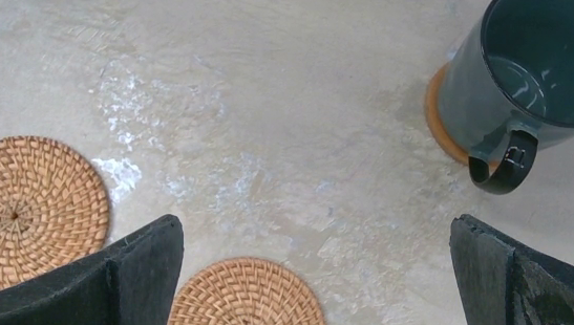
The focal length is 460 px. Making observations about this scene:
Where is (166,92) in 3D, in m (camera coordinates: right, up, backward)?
(-0.082, 0.048, -0.322)

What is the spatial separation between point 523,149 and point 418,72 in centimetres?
12.2

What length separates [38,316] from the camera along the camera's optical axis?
76 millimetres

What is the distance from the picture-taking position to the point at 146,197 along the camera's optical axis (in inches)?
11.89

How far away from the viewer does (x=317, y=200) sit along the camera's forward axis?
1.001 ft

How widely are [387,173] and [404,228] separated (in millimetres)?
39

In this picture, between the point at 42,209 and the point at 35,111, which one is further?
the point at 35,111

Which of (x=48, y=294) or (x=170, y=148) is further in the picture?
(x=170, y=148)

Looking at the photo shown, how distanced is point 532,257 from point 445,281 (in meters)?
0.210

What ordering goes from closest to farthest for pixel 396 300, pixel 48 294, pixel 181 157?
pixel 48 294
pixel 396 300
pixel 181 157

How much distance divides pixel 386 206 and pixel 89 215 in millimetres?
192

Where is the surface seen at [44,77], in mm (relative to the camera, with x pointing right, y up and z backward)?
(-163, 58, -322)

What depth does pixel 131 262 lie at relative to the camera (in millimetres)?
111

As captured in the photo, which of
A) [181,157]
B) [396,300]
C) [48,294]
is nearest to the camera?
[48,294]

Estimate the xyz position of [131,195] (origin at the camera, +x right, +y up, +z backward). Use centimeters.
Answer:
(-10.0, -2.2, -30.2)

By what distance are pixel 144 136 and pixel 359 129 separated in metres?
0.146

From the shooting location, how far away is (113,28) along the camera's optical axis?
0.333 meters

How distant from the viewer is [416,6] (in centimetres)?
34.8

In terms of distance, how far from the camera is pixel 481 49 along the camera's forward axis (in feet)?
0.761

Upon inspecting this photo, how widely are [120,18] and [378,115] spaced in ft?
0.644

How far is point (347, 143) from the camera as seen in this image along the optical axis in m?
0.317

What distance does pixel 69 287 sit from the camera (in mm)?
88
